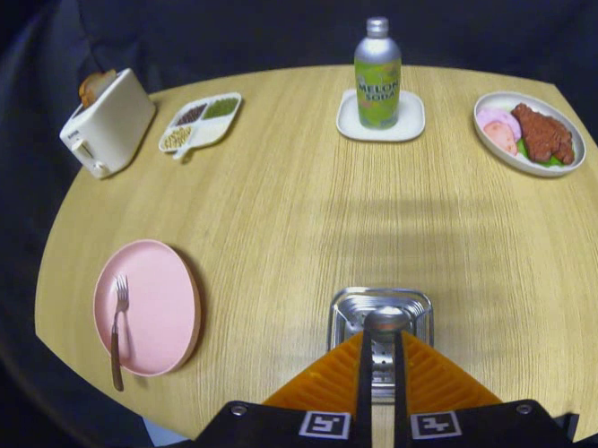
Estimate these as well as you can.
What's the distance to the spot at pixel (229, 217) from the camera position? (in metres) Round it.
~0.39 metres
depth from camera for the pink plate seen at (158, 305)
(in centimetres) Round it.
~34 centimetres
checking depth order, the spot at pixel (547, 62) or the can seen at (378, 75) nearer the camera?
The can seen at (378, 75)
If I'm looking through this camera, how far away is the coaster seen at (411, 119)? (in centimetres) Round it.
~40 centimetres
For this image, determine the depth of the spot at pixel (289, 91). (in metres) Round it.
~0.53 metres
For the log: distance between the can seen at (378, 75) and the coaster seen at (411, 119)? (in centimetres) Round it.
~12 centimetres
